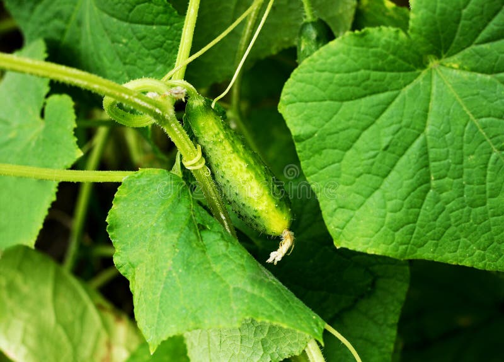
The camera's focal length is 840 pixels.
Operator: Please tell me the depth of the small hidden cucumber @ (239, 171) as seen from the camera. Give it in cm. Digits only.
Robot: 40.6
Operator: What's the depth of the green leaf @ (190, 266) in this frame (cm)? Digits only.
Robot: 38.1
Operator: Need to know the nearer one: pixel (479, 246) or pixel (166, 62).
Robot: pixel (479, 246)
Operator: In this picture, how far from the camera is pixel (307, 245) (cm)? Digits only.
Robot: 47.0
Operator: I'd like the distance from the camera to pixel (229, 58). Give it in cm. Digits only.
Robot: 53.0
